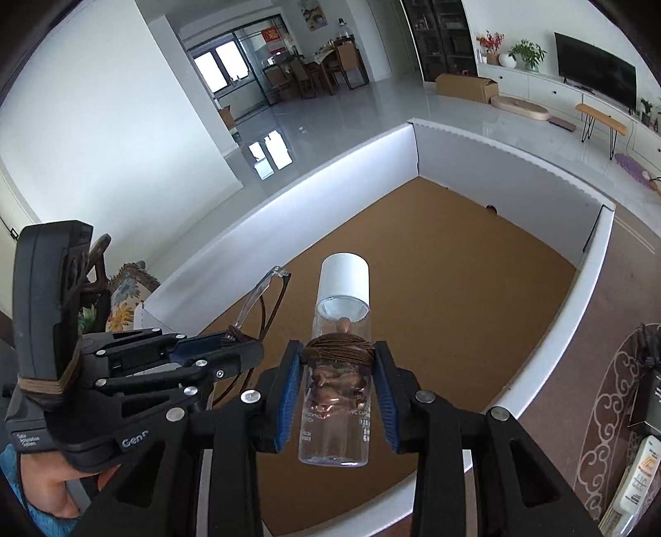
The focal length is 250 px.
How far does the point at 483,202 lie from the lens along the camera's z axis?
292 mm

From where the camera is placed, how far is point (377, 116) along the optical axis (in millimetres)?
2038

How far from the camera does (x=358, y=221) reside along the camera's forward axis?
0.35m

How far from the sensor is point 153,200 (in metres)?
1.42

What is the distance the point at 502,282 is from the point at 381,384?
0.21 metres

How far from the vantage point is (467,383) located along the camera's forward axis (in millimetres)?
190

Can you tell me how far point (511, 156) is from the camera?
0.21 metres

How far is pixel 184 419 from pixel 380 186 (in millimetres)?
350

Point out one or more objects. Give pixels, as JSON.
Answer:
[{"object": "patterned mat", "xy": [612, 397]}, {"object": "clear bottle", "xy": [337, 397]}, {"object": "glasses", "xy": [265, 289]}]

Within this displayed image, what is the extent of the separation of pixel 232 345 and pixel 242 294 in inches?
7.18

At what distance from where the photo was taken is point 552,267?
8.44 inches

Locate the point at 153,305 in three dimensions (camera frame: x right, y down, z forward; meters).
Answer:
(-0.220, 0.026, 0.251)

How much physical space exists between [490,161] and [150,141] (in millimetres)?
1903

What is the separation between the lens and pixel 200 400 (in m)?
0.09

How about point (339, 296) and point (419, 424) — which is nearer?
point (419, 424)

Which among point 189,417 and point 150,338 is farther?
point 150,338

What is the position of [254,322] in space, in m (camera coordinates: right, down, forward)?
(-0.101, 0.048, 0.302)

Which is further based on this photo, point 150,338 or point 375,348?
point 150,338
